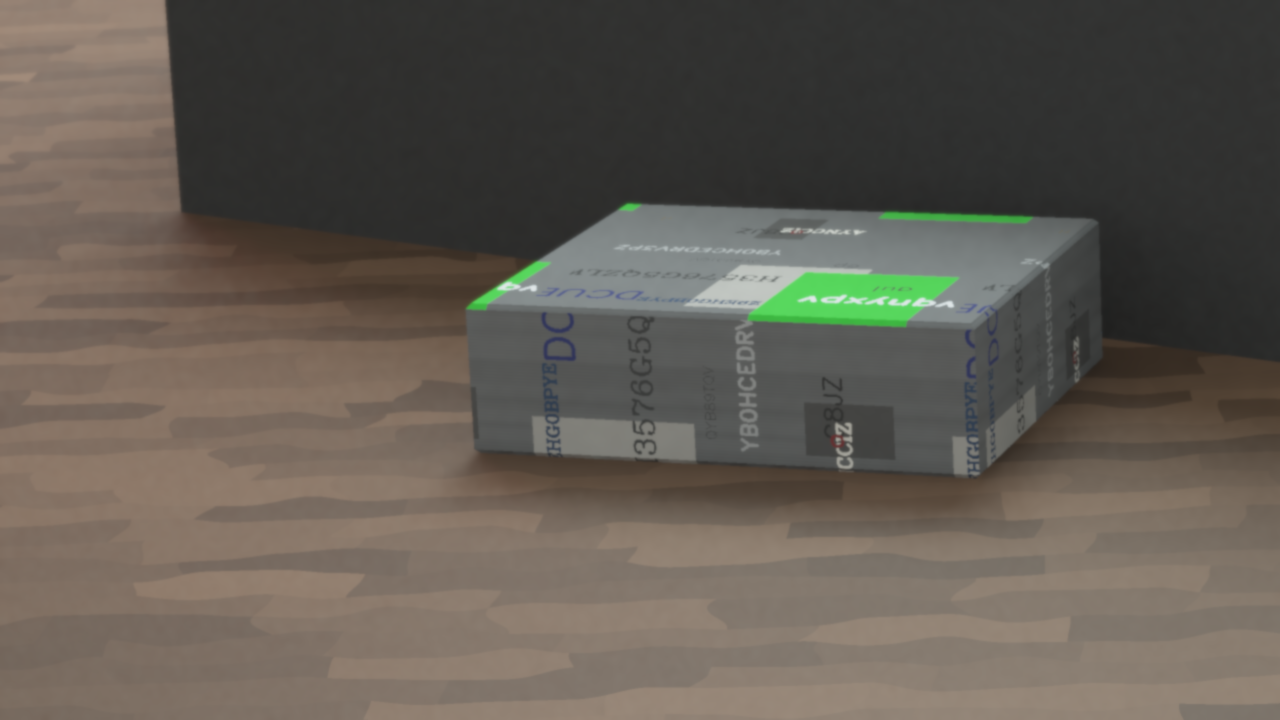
If you measured from the camera, would the point at (957,707) or the box at (788,339) be closer?
point at (957,707)
how far between the point at (371,499) and the box at (788,339)
I need it in millimetres. Just the number.
70
Could you tell me how far apart the point at (778,334) and the point at (184,331) really are in millimetres? Just the number.
154
